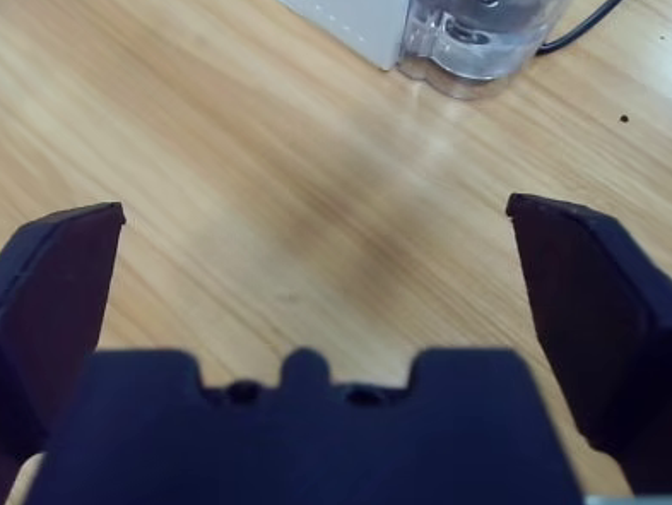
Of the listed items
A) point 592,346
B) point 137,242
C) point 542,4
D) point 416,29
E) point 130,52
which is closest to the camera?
point 592,346

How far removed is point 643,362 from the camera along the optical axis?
3.04 inches

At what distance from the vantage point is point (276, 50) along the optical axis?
330mm

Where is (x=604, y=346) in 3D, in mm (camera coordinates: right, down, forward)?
(43, 15, 85)

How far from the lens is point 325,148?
1.039 ft

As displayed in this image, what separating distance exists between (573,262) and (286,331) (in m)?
0.217

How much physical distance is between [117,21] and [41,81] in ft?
0.214

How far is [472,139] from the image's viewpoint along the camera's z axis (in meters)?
0.318

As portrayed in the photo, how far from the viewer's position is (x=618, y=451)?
0.087 metres

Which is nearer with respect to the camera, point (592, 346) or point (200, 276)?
point (592, 346)

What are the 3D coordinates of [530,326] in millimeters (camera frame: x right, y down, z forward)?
(109, 41, 295)

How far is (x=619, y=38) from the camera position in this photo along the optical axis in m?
0.331

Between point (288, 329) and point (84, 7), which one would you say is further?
point (84, 7)

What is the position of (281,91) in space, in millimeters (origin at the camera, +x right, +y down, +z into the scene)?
(-36, -104, 324)

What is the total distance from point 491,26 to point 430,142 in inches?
3.12

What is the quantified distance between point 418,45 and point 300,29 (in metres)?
0.086

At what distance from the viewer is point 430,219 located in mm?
308

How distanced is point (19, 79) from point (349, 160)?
231 millimetres

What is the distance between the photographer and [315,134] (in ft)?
1.044

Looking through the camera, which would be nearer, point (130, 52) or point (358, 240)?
point (358, 240)

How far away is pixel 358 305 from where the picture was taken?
0.978ft

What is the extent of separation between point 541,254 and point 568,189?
0.228 m

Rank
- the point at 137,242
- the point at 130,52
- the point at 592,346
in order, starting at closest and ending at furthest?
1. the point at 592,346
2. the point at 137,242
3. the point at 130,52
